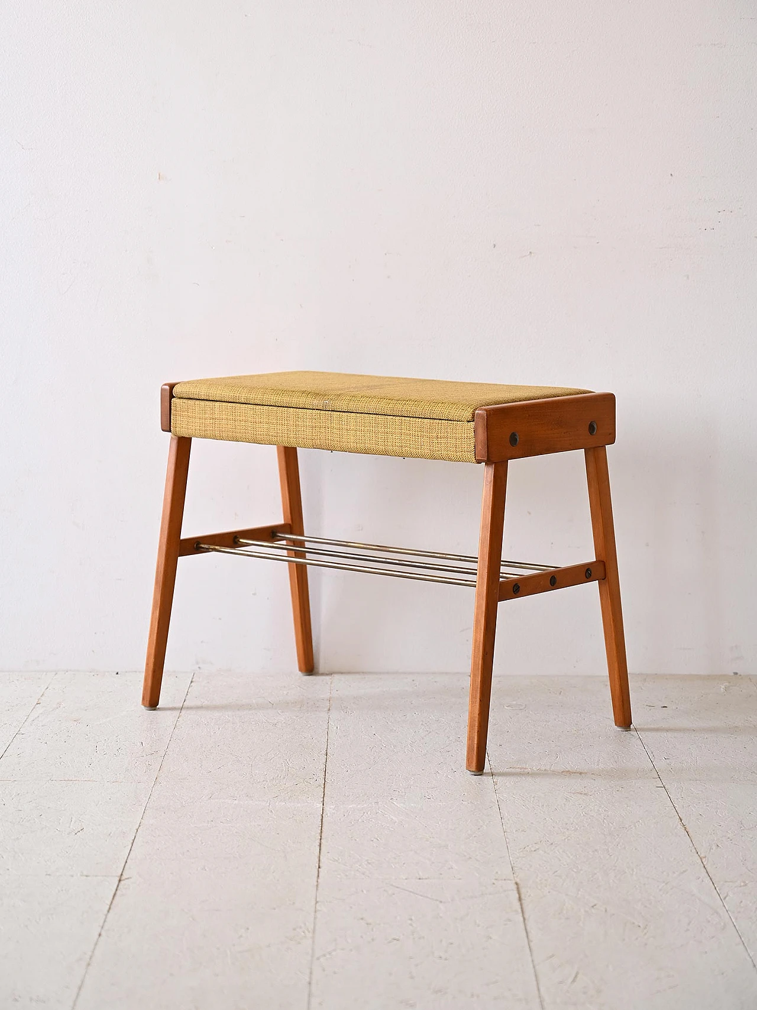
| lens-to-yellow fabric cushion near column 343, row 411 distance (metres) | 1.94 |
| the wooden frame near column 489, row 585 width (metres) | 0.56 |
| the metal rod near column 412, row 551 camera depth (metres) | 2.18 |
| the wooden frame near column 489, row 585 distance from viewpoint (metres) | 1.92 |
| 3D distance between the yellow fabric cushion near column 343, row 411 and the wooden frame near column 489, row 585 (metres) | 0.27 |
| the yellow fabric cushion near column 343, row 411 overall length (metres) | 0.50 |
